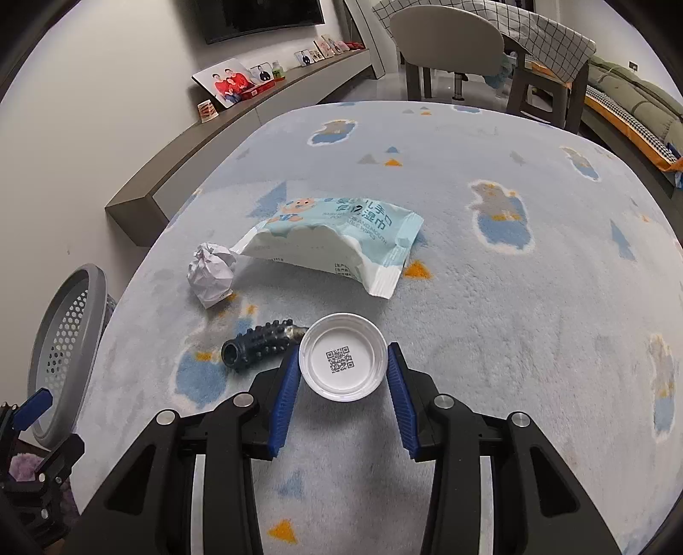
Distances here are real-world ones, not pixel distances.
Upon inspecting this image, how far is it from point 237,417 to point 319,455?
65mm

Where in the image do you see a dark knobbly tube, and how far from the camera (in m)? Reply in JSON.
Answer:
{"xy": [260, 343], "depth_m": 0.138}

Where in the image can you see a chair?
[448, 38]

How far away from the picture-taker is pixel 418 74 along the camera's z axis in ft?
2.43

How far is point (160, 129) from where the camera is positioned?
66.8 cm

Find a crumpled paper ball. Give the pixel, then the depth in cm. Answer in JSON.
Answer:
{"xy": [211, 273], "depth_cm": 16.1}

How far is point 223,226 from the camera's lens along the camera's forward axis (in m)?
0.22

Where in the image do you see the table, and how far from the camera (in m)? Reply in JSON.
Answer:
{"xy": [512, 299], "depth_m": 0.139}

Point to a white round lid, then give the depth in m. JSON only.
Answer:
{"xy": [341, 363], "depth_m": 0.120}

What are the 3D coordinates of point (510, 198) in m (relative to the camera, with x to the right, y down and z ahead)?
(0.148, -0.082, 0.187)

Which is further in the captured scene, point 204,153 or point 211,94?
point 211,94

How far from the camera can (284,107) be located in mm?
908

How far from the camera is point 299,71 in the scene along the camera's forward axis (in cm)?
109.1

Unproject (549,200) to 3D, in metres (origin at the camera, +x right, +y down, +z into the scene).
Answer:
(0.196, -0.086, 0.180)

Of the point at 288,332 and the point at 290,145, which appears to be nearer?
the point at 288,332

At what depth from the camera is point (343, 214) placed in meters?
0.14

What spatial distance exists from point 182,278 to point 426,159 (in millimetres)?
258

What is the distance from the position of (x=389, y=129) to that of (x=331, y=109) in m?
0.15

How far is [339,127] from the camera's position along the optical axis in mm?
309

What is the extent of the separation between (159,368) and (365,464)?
0.504 ft

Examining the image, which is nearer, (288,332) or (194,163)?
(288,332)

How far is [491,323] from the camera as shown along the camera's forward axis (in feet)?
0.44
